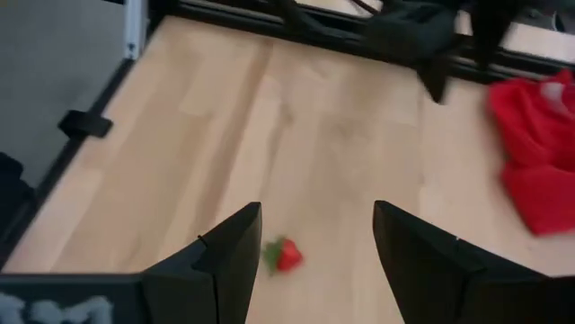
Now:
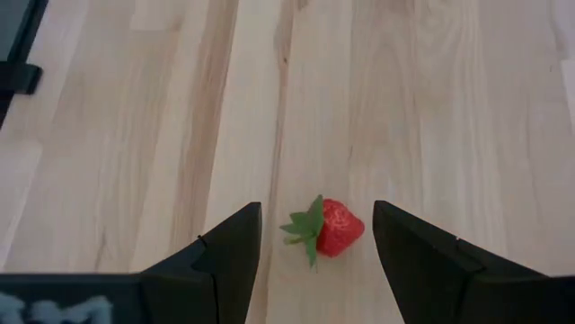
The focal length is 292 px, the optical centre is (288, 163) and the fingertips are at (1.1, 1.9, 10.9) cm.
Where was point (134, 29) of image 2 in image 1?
[181, 111]
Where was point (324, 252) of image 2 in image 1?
[280, 268]
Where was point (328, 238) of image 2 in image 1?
[284, 260]
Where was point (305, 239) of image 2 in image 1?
[270, 260]
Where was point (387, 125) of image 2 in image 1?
[327, 202]
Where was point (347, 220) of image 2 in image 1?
[295, 251]
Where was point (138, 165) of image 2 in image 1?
[171, 198]
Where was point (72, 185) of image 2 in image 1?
[121, 204]
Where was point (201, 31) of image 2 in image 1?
[225, 124]
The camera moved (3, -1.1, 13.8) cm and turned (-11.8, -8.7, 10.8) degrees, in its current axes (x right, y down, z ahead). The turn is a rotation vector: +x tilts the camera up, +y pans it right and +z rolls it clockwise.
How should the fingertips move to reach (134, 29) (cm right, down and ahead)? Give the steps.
Same point in image 1: (181, 111)
Lens distortion: small
Corrected for the turn = (181, 111) rotated by (11.8, 8.7, -10.8) degrees = (211, 68)
Shift in x = 211 - 134 = 77 px
Pixels from centre = 211 - 288 = -77 px
Depth = (focal length × move right - pixels from centre × move ahead) / shift = (292 × 3 - (-77) × 13.8) / 77 = (876 - (-1062.6)) / 77 = 1938.6 / 77 = 25.2 cm
Right of the camera ≈ -13.5 cm
Down from the camera ≈ -11.7 cm
From the fingertips = (right, down, depth) - fingertips = (-13.5, -11.7, 25.2) - (1.1, 1.9, 10.9) = (-14.6, -13.6, 14.3) cm
Would closing now pinch that exact spot? no
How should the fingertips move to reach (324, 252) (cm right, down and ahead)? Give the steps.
Same point in image 1: (280, 268)
Lens distortion: small
Corrected for the turn = (280, 268) rotated by (11.8, 8.7, -10.8) degrees = (337, 201)
Shift in y = 201 - 252 = -51 px
Pixels from centre = 201 - 163 = 38 px
Depth = (focal length × move down - pixels from centre × move ahead) / shift = (292 × (-1.1) - 38 × 13.8) / (-51) = (-321.2 - 524.4) / (-51) = -845.6 / (-51) = 16.6 cm
Right of the camera = (x - centre x) × depth / focal length = (324 - 288) × 16.6 / 292 = 2.0 cm
Down from the camera = (y - centre y) × depth / focal length = (252 - 163) × 16.6 / 292 = 5.1 cm
From the fingertips = (right, down, depth) - fingertips = (2.0, 5.1, 16.6) - (1.1, 1.9, 10.9) = (0.9, 3.2, 5.7) cm
Would closing now pinch that exact spot? no
